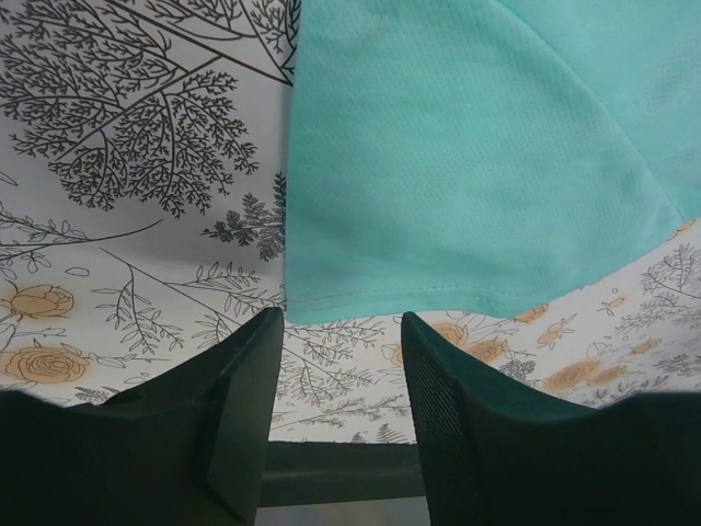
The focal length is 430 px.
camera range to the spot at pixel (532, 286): 18.5 cm
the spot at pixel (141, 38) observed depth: 9.7 cm
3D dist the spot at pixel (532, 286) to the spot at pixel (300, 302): 10.0 cm
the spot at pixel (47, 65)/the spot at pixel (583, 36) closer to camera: The spot at pixel (47, 65)
